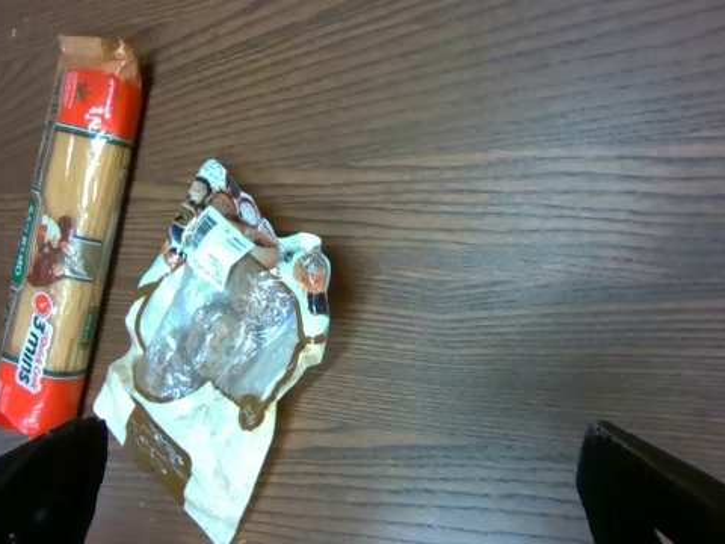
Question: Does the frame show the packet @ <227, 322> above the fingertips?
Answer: Yes.

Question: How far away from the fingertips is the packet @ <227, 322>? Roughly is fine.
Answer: 0.22 m.

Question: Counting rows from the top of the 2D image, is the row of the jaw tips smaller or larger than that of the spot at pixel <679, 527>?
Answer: Smaller.

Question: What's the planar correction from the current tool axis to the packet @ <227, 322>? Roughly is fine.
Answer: 0.07 m left and 0.09 m down.

